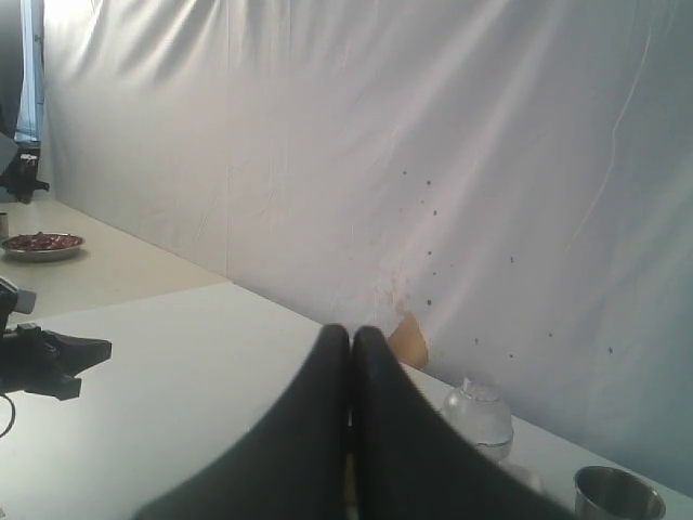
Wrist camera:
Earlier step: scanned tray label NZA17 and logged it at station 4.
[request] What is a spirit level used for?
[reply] It is used to check whether a surface is perfectly horizontal or vertical.
[request] What's the depth to the point at 617,495? Use a full sentence.
[reply] The z-distance from the camera to the point at 617,495 is 23.6 in.
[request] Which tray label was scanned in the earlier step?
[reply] The tray label scanned was NZA17.
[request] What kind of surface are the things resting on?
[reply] A pale, smooth tabletop
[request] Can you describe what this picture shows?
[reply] Two dark gripper fingers reach over a pale table with a clear rounded container and a metal cup on the right, a black device on the left, and a shallow dish of reddish contents further back, all in front of a whitish sheet.
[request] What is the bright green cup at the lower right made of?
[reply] The cup at the lower right isn't green; it's silver-coloured and looks like metal.
